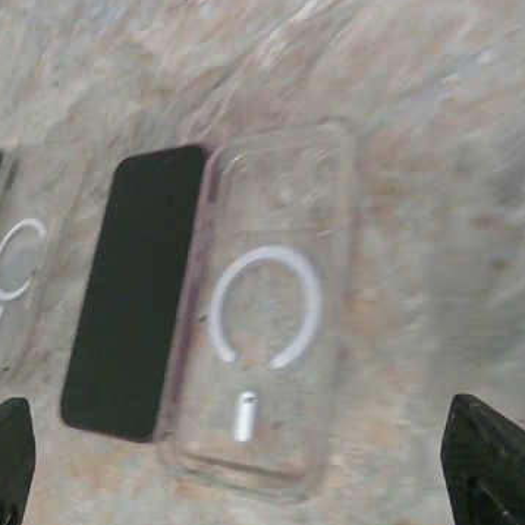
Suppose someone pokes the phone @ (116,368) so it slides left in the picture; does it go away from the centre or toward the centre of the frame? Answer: Away from the centre
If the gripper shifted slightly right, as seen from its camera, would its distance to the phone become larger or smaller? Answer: Larger
